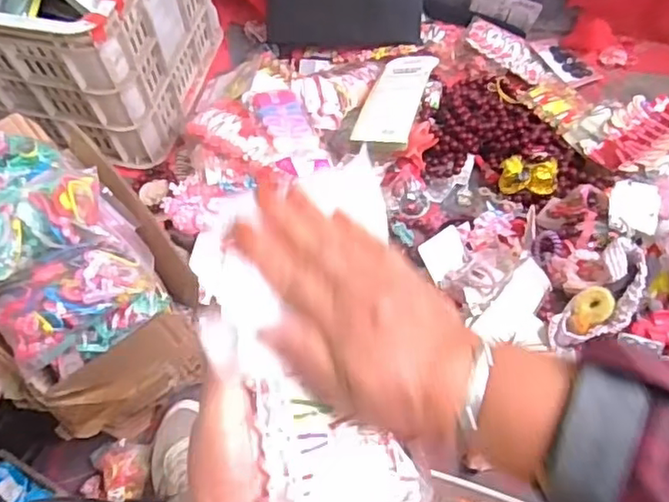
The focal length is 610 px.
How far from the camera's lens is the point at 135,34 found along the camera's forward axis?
0.85m

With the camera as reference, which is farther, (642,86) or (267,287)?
(642,86)

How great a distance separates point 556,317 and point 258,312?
1.883 feet

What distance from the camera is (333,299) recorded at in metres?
0.31

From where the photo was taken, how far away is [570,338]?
30.62 inches

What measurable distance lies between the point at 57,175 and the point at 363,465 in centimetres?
47.1

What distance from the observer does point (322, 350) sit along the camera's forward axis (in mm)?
306

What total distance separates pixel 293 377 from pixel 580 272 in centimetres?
61.1

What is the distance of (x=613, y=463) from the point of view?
0.26 meters

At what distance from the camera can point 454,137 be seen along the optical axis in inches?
37.75

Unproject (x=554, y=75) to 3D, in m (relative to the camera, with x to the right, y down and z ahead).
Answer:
(0.408, -0.325, 1.071)

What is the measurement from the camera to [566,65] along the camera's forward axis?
1.08 meters

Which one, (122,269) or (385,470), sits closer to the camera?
(385,470)

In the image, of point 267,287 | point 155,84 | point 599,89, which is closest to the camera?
point 267,287

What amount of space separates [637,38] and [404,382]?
1095 mm

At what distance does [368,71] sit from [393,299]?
798mm

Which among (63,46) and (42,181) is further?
(63,46)

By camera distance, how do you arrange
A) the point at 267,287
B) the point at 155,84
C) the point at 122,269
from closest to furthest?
the point at 267,287, the point at 122,269, the point at 155,84

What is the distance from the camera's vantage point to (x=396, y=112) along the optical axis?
923 millimetres

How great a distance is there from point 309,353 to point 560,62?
3.207ft

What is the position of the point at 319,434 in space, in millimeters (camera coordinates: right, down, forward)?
(-6, 92, 315)

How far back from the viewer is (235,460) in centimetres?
30.2

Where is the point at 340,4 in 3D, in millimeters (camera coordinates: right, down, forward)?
(14, -453, 1087)
